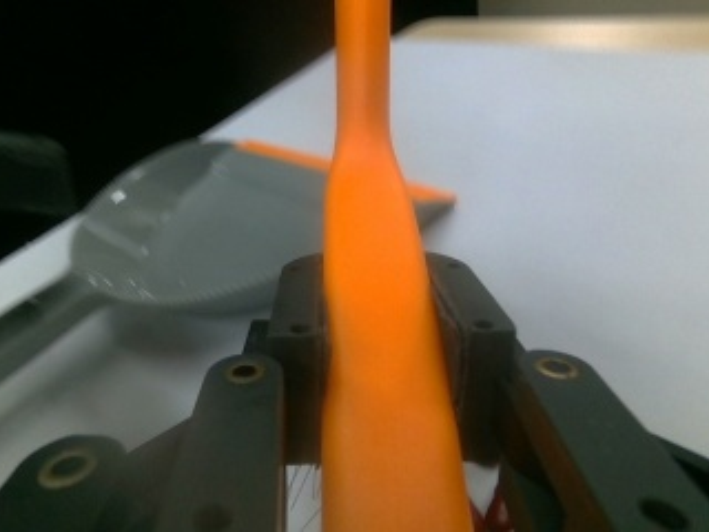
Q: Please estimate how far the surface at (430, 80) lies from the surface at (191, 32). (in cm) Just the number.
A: 46.9
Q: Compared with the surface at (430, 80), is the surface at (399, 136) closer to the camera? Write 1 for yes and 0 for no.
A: 1
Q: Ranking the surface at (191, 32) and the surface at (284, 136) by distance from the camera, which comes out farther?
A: surface at (191, 32)
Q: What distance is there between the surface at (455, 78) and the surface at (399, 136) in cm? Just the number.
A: 7.5
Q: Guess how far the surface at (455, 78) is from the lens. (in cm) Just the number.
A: 33.9
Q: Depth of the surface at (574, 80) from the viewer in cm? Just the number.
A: 29.4
